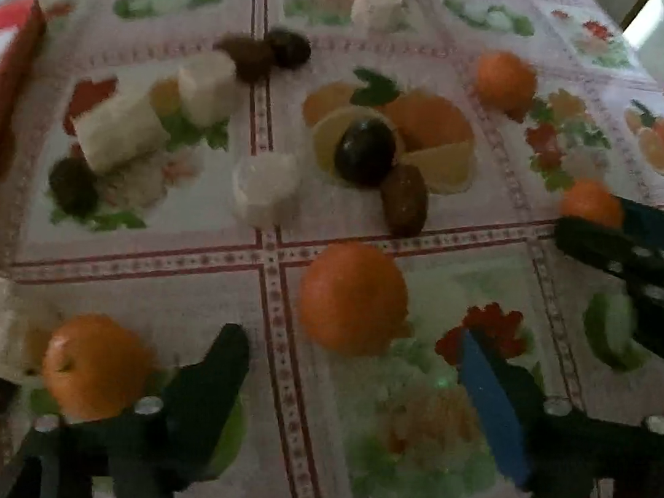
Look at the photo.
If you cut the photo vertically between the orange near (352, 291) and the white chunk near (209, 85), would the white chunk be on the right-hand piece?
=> No
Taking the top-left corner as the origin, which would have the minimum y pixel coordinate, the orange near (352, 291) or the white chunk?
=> The white chunk
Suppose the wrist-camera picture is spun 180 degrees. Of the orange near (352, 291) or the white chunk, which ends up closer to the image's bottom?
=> The white chunk
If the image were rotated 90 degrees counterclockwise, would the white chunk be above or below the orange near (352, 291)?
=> Below
